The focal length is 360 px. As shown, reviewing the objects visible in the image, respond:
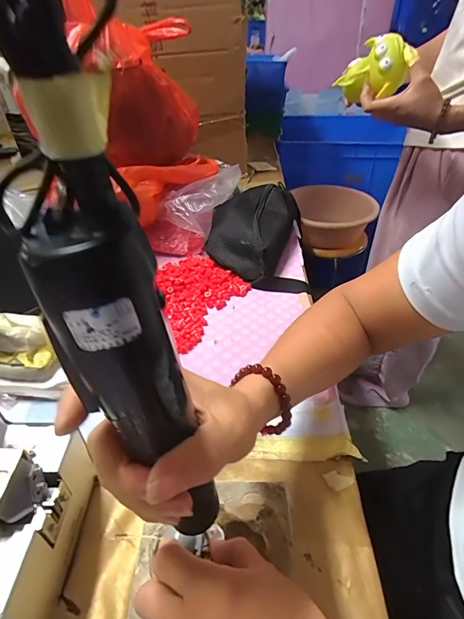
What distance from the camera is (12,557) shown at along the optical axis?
0.219m

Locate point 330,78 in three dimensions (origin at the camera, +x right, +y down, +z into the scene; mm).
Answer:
(567, -1323, 2039)

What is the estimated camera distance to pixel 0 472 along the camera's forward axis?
0.772ft

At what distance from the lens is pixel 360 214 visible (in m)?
1.369

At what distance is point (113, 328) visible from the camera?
114 millimetres

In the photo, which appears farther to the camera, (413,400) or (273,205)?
(413,400)

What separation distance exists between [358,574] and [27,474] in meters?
0.257

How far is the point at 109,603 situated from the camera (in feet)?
0.852

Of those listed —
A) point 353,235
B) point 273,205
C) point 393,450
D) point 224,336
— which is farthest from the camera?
point 353,235

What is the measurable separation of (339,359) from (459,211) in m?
0.145

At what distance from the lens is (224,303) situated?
1.748 feet

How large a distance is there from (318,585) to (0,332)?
1.335 feet

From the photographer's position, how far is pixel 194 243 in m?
0.646

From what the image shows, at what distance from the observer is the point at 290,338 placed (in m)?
0.316

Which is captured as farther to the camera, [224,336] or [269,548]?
[224,336]

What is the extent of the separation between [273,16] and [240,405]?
218.4cm

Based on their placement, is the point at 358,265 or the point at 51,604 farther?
the point at 358,265

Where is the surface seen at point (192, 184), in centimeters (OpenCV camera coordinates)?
(-7.3, -22.8, 64.7)

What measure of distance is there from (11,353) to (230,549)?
32.8 centimetres

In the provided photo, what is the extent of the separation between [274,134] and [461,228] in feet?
4.271

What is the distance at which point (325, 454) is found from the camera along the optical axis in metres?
0.343

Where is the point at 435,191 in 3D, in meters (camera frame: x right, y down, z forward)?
(0.413, -0.240, 0.722)

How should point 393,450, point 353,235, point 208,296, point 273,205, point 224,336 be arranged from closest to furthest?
1. point 224,336
2. point 208,296
3. point 273,205
4. point 393,450
5. point 353,235
